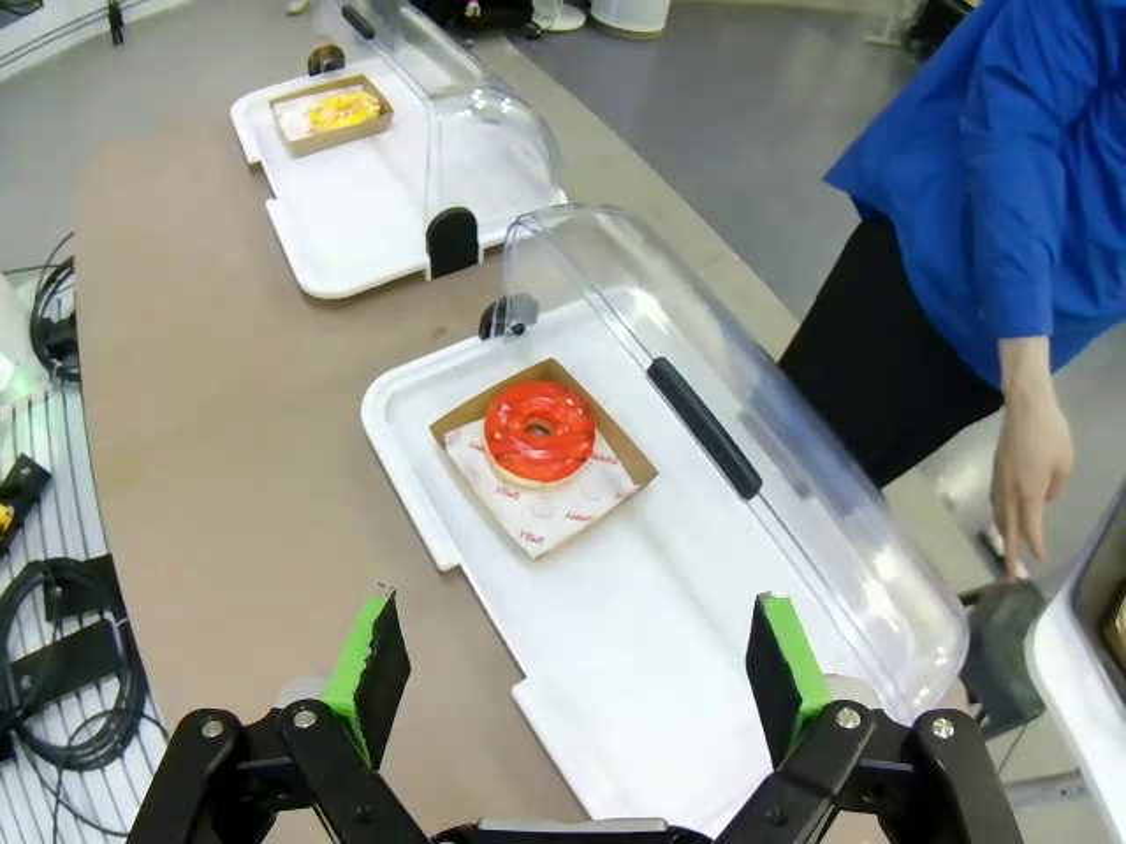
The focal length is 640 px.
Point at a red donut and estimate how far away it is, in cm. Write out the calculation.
Location: (537, 422)
Edges: (486, 433), (595, 433)
Apparent size = 595 - 486 = 109 px
Real size ≈ 8.8 cm
Depth = focal length · real size / apparent size = 640 · 8.8 / 109 = 51.7 cm
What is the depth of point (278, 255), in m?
0.619
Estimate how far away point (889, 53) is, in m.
3.469
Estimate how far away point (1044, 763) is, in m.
1.191
